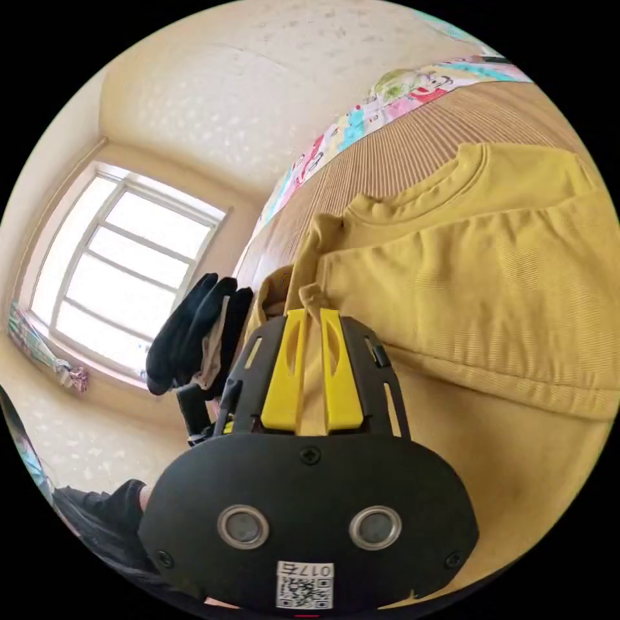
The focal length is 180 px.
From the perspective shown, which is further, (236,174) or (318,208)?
(236,174)

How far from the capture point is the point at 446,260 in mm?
128

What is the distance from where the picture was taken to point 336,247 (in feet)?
0.93

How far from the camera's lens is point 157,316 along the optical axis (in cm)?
141.7

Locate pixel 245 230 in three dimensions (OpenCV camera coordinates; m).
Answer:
(-0.701, -0.932, 1.790)

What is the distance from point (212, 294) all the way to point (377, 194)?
0.53 m

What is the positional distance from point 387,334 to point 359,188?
34.4 cm

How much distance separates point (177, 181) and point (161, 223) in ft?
1.66

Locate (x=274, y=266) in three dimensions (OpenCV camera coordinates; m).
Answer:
(-0.111, -0.155, 0.557)

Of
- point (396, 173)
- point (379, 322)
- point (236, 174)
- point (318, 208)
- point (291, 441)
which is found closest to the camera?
point (291, 441)

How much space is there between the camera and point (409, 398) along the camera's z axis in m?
0.12

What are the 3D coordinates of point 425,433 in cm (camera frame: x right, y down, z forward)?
(8.7, 8.8, 10.2)

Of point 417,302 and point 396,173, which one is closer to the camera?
point 417,302

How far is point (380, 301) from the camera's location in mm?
179

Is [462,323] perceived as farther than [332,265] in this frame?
No

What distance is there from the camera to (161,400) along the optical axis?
1274mm

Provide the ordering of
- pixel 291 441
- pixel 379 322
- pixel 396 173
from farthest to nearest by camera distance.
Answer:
pixel 396 173
pixel 379 322
pixel 291 441

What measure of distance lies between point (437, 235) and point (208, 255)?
1936 millimetres

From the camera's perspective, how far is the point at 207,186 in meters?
1.52

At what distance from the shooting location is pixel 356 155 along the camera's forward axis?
1.320 ft

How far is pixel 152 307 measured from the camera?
4.575 feet

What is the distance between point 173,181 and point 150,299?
1.31 metres

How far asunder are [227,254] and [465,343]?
1.98m
